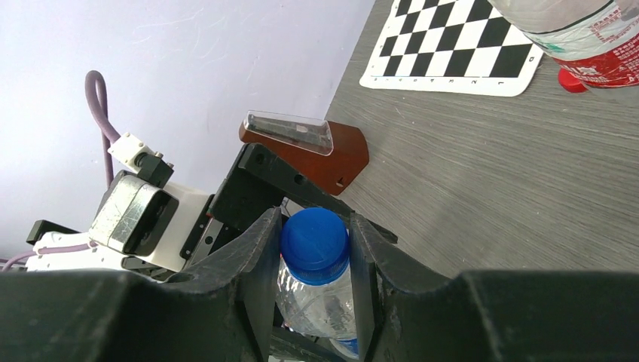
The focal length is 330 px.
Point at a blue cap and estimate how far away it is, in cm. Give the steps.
Pixel: (313, 240)
Edges: (310, 208), (319, 284)
Size in pixels = sqrt((319 - 310)^2 + (284 - 208)^2) = 77 px
Real size ≈ 3.1 cm
Depth = focal length * real size / size in pixels = 330 * 3.1 / 77 = 13.3 cm
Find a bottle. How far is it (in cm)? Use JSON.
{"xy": [584, 32], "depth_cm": 18.0}
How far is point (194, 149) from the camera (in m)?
0.724
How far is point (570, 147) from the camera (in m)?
0.278
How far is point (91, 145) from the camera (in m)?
0.658
